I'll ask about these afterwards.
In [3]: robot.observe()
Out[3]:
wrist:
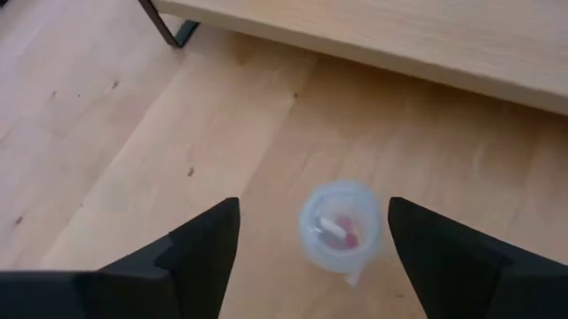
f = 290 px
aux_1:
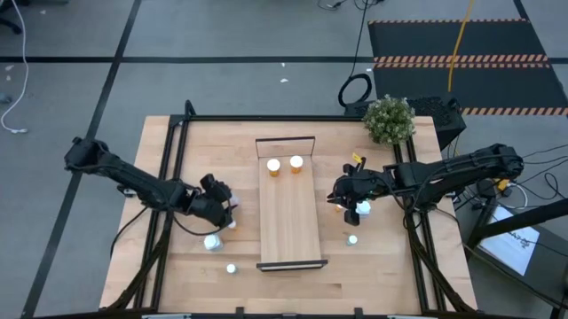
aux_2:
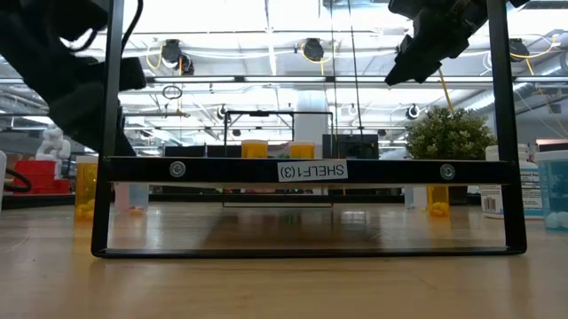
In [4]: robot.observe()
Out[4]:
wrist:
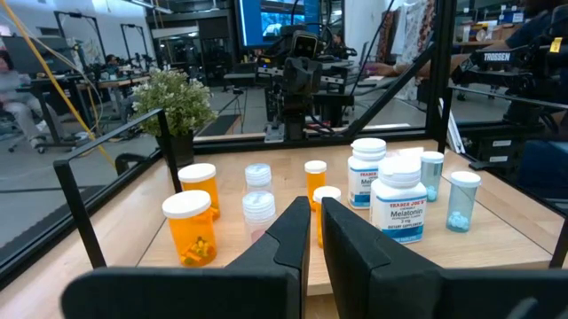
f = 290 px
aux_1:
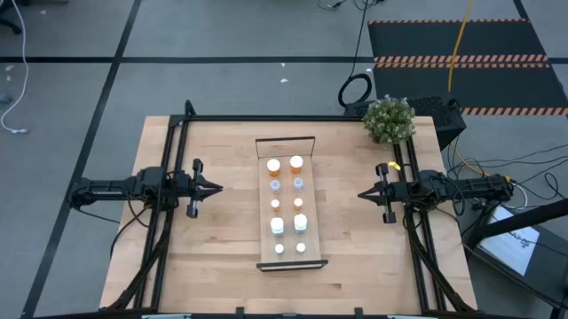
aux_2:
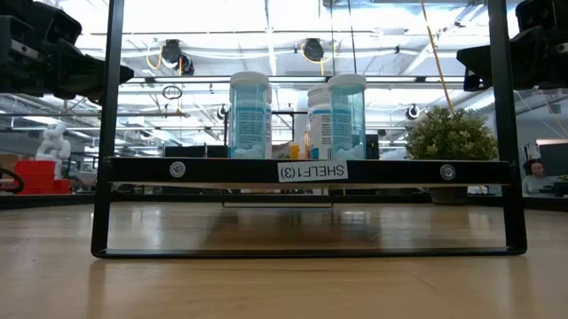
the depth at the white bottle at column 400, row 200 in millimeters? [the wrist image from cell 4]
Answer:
273 millimetres
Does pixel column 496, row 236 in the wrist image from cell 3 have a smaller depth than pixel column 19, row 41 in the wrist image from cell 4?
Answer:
Yes
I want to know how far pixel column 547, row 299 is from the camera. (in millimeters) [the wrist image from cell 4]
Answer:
35 millimetres
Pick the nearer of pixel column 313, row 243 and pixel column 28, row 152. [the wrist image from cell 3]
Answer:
Pixel column 313, row 243
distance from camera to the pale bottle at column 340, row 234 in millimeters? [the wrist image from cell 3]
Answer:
159 millimetres
